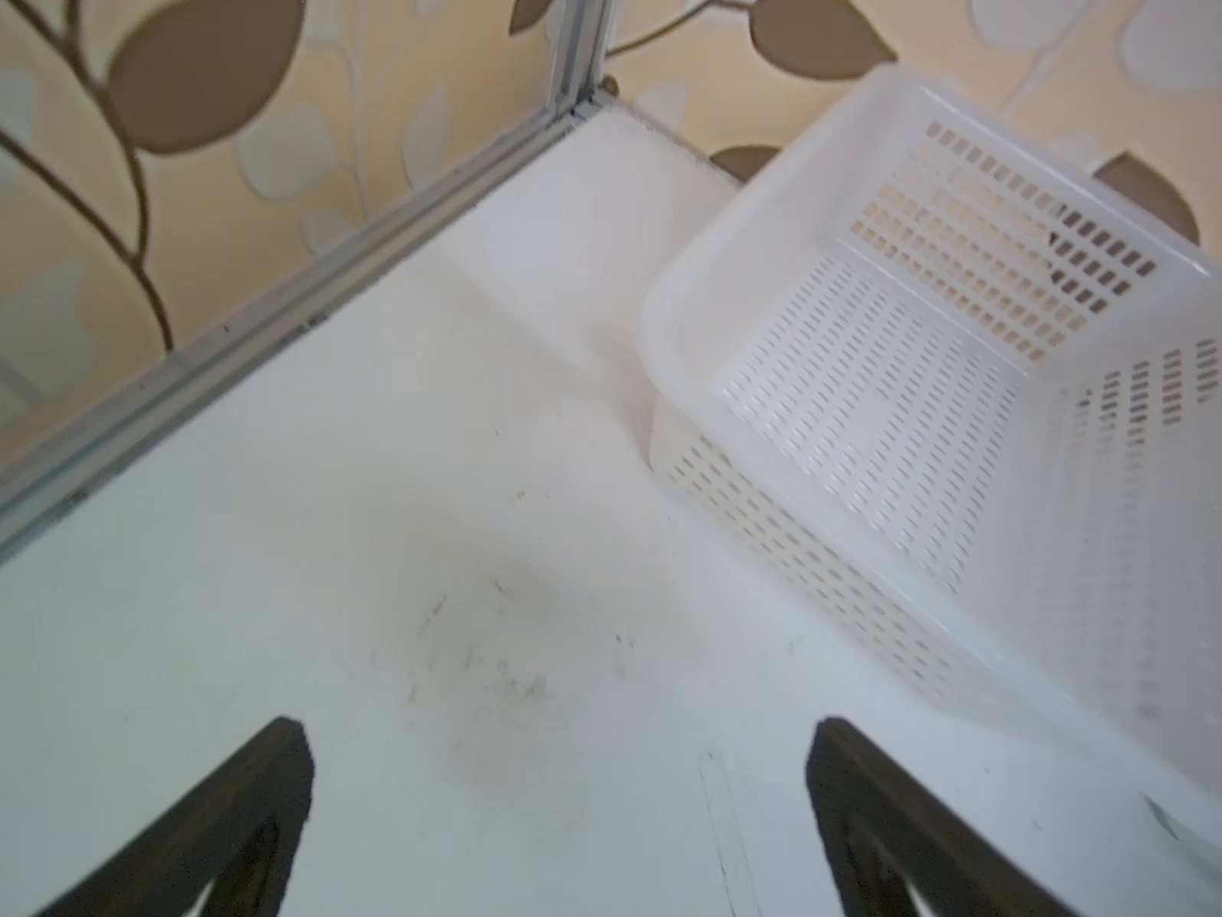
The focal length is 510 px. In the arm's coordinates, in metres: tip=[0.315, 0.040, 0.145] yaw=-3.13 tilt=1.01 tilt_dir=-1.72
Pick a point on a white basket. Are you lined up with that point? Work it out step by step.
White basket: pixel (962, 374)
Where the gripper would land if it went straight down: (475, 767)
Offset right in the picture ~ 0.334 m
Offset up in the picture ~ 0.230 m
Picture right, in the arm's axes = (cos(yaw), sin(yaw)) = (cos(-3.13), sin(-3.13)) = (-1.000, -0.012)
Picture up, in the arm's axes = (-sin(yaw), cos(yaw)) = (0.012, -1.000)
Move = offset right * picture right + offset up * picture up = 0.334 * (-1.000, -0.012) + 0.230 * (0.012, -1.000) = (-0.331, -0.234) m
Goal = tip + move = (0.315, 0.040) + (-0.331, -0.234) = (-0.016, -0.194) m
Length of the move = sqrt((-0.331)**2 + (-0.234)**2) = 0.405 m
Lined up (within 0.02 m)? 0.405 >= 0.02, so no
